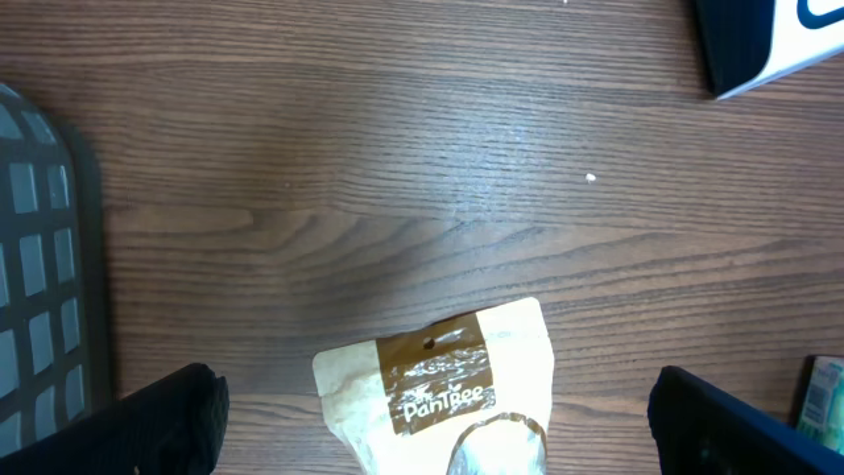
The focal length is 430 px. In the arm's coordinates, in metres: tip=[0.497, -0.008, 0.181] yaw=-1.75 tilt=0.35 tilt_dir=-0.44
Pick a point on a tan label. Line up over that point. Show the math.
Tan label: at (435, 358)
Spot straight below the gripper: (395, 256)
Offset right in the image: about 0.026 m
Offset up in the image: about -0.064 m
Image right, in the arm's axes = (cos(yaw), sin(yaw)) = (cos(-1.75), sin(-1.75)) = (-0.178, -0.984)
Image up, in the arm's axes = (-sin(yaw), cos(yaw)) = (0.984, -0.178)
Move = offset right * image right + offset up * image up = 0.026 * (-0.178, -0.984) + (-0.064) * (0.984, -0.178) = (-0.068, -0.014) m
New position = tip + move = (0.497, -0.008) + (-0.068, -0.014) = (0.429, -0.022) m
Distance to move = sqrt((-0.068)^2 + (-0.014)^2) = 0.069 m
Already lined up (within 0.02 m)? 0.069 >= 0.02, so no
